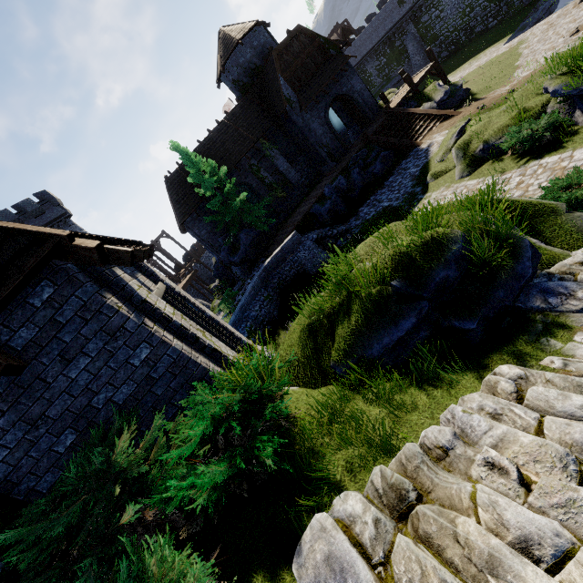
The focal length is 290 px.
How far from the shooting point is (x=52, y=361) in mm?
4055

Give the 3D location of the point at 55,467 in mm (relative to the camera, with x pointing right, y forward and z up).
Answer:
(-3450, 4254, -2572)

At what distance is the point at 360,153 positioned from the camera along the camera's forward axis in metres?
21.0

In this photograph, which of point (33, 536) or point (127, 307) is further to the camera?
point (127, 307)

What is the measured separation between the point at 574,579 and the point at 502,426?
1.21 metres

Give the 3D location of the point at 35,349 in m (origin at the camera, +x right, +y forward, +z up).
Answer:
(-3.49, 3.97, -0.79)

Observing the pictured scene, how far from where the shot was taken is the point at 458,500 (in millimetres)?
2365

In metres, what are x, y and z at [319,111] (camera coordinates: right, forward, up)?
(2.22, 23.27, 14.36)

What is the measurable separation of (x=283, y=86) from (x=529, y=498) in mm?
26202

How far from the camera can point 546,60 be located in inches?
361

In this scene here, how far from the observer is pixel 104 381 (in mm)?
4320

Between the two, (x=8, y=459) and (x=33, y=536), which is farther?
(x=8, y=459)

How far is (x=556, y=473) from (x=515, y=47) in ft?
113

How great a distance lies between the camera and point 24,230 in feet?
11.3

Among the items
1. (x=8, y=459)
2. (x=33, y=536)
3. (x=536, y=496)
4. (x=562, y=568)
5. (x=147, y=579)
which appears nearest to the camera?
(x=562, y=568)

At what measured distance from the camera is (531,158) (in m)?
10.0

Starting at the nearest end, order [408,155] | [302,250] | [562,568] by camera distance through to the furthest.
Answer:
[562,568] → [302,250] → [408,155]

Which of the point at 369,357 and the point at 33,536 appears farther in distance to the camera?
the point at 369,357

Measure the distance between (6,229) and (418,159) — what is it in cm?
1974

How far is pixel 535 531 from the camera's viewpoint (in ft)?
6.45

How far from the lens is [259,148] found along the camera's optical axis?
2423cm

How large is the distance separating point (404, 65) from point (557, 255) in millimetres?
52703

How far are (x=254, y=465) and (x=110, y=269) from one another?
4.04 m
